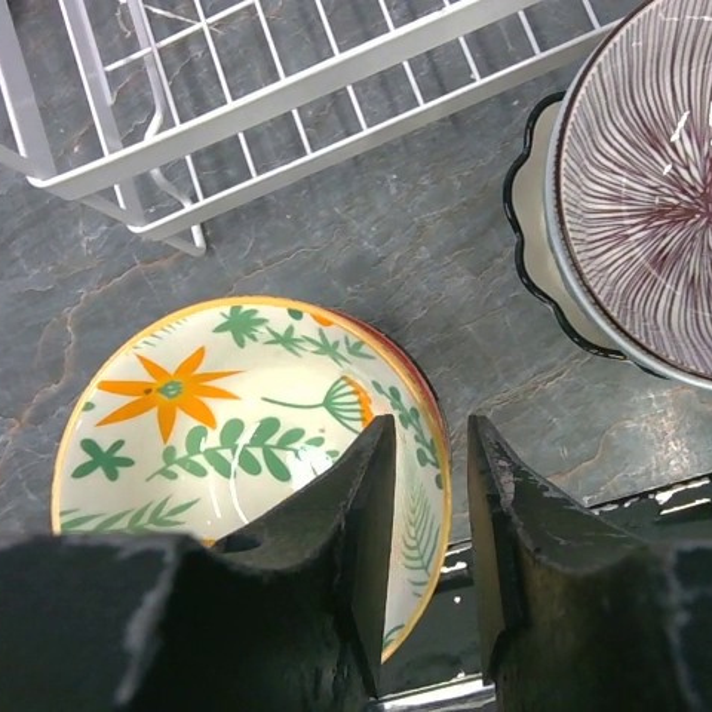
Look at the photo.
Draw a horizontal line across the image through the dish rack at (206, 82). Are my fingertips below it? yes
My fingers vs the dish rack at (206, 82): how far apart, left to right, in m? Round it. 0.12 m to the left
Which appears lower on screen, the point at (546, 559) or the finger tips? the point at (546, 559)
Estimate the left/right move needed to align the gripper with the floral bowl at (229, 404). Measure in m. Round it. 0.07 m to the left
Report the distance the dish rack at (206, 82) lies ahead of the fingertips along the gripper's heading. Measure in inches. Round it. 9 in
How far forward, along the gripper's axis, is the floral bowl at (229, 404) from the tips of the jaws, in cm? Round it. 4 cm
